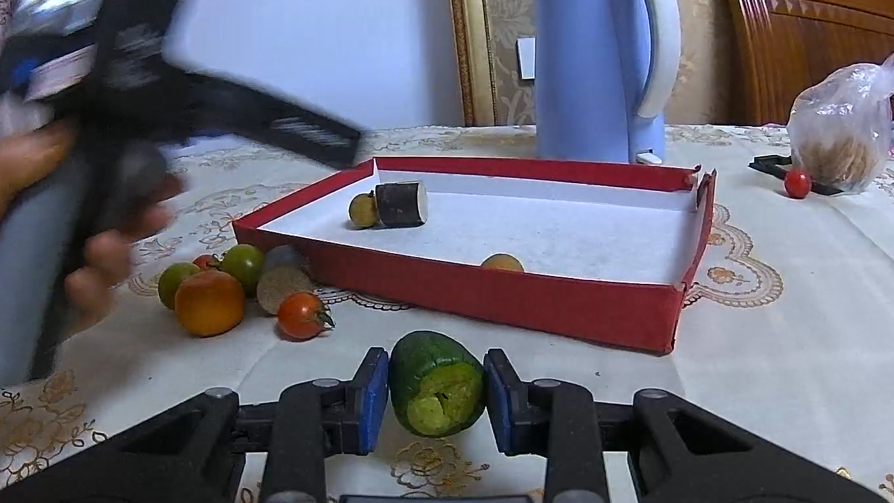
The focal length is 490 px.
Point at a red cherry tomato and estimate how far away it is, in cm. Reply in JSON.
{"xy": [302, 316], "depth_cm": 25.5}
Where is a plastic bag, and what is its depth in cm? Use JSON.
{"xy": [847, 128], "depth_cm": 31.5}
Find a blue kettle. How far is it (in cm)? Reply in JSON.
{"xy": [601, 56], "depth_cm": 44.1}
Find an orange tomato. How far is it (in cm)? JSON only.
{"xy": [209, 303], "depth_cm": 26.5}
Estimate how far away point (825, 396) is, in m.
0.155
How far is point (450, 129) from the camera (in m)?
0.792
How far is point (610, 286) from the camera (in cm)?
20.6
